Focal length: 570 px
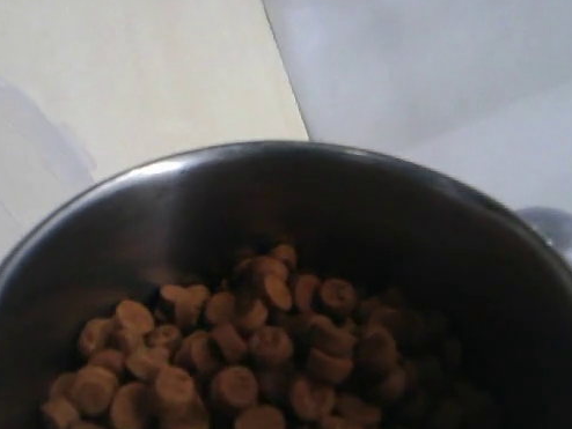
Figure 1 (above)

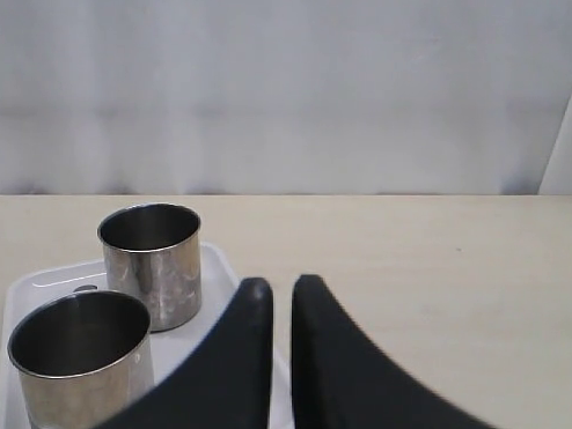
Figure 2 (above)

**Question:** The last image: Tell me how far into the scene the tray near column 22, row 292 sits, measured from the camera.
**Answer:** 508 mm

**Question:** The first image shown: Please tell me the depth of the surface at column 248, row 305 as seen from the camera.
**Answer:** 100 mm

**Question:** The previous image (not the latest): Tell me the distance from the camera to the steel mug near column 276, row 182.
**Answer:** 115 mm

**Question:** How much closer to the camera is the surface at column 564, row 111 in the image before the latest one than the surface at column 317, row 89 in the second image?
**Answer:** 268 mm

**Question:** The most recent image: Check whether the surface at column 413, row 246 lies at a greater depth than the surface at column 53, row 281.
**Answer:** yes

